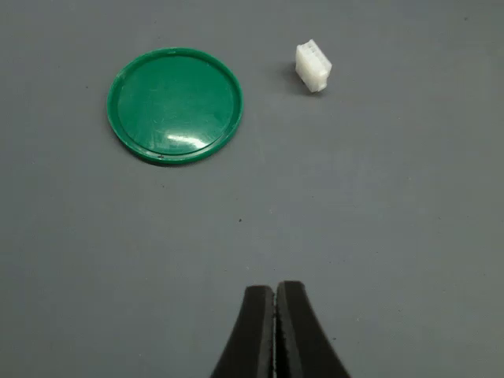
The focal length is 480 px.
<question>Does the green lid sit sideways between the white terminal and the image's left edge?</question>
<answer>Yes.</answer>
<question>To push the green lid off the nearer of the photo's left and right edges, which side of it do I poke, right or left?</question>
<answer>Right.</answer>
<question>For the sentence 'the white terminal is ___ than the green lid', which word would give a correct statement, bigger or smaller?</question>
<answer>Smaller.</answer>
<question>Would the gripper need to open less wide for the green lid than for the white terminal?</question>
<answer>No.</answer>
